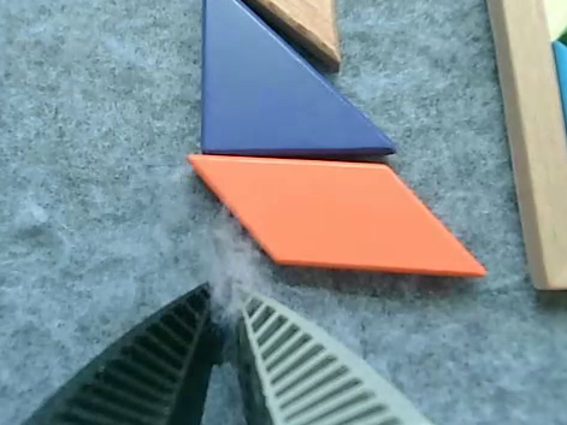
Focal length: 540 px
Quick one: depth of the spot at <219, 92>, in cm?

It's roughly 13.0 centimeters from the lens.

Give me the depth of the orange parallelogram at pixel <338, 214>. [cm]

That's 12.6 centimeters.

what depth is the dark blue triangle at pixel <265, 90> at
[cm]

It's 13.0 centimeters away.

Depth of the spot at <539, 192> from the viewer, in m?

0.127 meters, roughly.

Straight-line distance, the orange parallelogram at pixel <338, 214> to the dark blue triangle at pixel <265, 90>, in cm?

~3.5 centimeters

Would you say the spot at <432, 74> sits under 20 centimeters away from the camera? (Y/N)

Y

